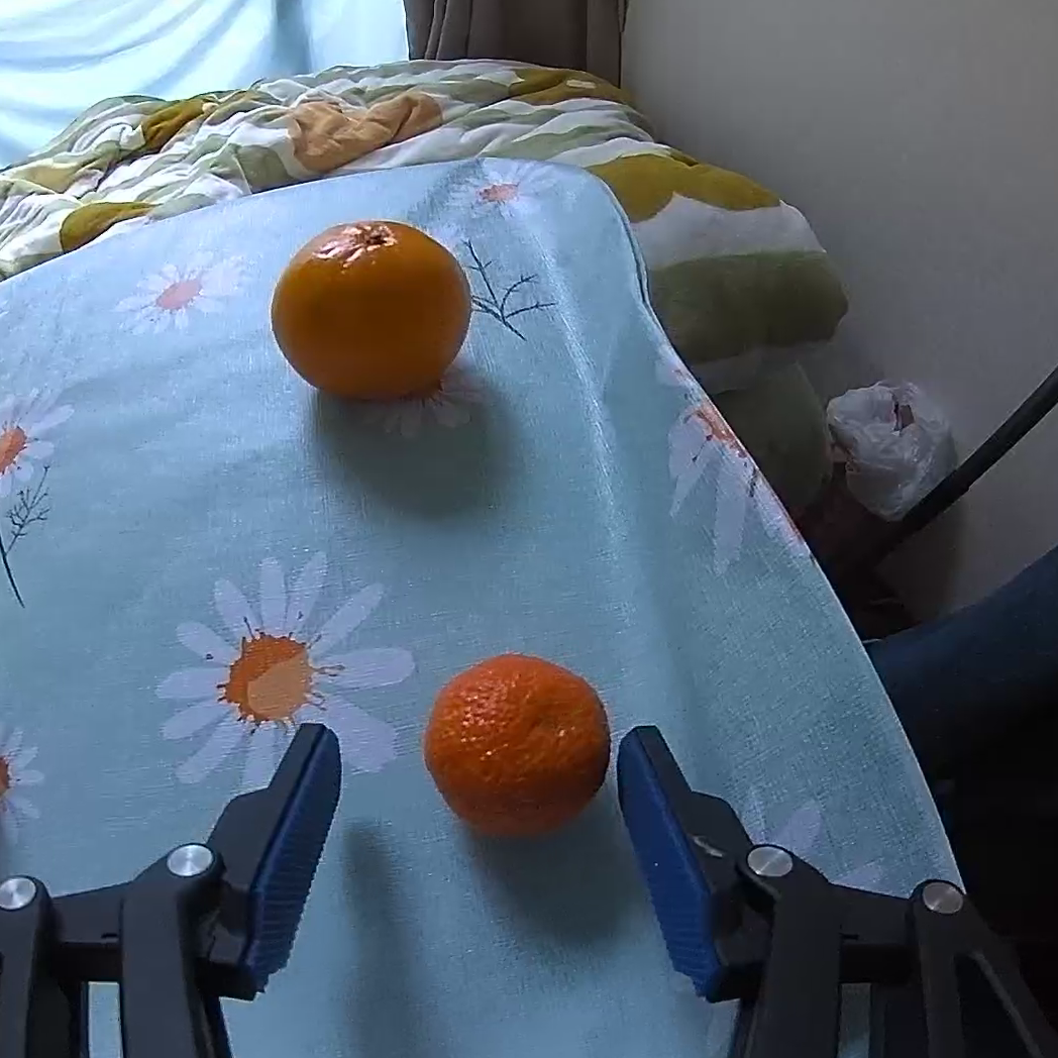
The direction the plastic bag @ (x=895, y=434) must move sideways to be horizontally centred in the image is left.
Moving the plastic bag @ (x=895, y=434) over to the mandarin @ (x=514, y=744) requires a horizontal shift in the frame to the left.
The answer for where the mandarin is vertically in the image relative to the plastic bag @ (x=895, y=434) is down.
